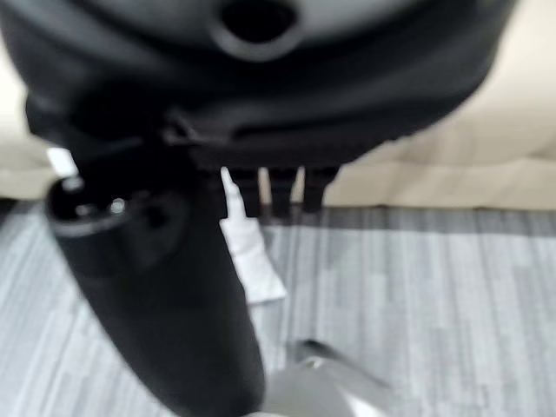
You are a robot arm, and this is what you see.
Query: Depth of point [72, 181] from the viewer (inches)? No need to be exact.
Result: Approximately 3 in.
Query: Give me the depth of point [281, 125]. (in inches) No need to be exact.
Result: Around 2 in.
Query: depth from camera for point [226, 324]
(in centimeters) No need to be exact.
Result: About 10 cm.
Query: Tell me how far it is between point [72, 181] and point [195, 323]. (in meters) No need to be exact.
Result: Best guess: 0.06 m.
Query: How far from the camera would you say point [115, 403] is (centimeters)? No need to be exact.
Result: Estimated at 62 cm.
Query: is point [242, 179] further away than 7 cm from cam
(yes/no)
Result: yes
